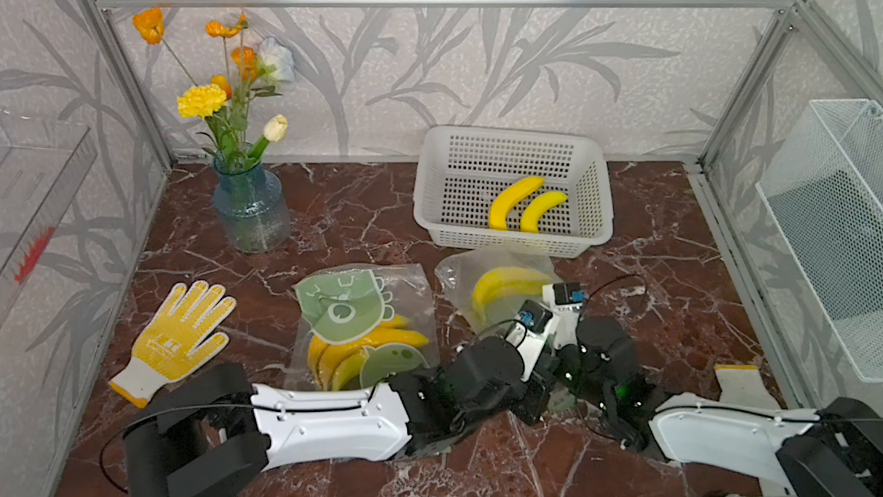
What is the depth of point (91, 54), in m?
0.999
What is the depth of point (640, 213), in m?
1.153
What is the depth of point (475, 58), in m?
1.089
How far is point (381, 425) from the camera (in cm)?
55.4
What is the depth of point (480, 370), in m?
0.588
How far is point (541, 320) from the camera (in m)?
0.676
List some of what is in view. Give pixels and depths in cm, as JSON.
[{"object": "blue glass vase", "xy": [250, 207], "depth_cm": 100.3}, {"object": "yellow work glove", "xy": [182, 336], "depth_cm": 95.8}, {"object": "artificial flower bouquet", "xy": [223, 103], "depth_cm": 87.9}]
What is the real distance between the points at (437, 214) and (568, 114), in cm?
35.5
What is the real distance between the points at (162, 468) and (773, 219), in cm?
88.6
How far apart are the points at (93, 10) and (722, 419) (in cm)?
108.0
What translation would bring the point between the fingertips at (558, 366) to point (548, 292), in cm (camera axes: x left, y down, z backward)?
0.5, -9.6, -3.5
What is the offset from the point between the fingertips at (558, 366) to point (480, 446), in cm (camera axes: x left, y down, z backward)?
9.9, 14.0, -7.4
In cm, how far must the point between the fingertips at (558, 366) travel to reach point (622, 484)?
21.2
